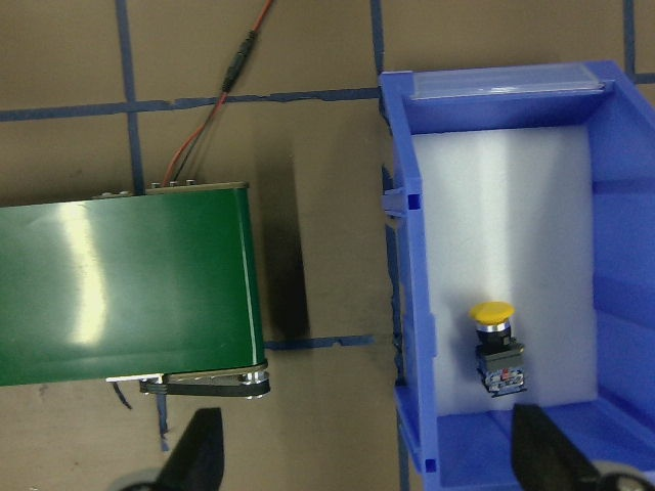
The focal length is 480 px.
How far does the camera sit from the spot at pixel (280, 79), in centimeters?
44.8 centimeters
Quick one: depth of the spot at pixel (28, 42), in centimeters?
44.3 centimeters
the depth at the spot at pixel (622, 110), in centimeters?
38.0 centimeters
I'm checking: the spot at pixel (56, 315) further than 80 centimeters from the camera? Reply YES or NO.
NO
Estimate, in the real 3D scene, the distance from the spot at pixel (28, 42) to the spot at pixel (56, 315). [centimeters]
25.9 centimeters
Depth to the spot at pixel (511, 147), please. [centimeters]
42.6 centimeters
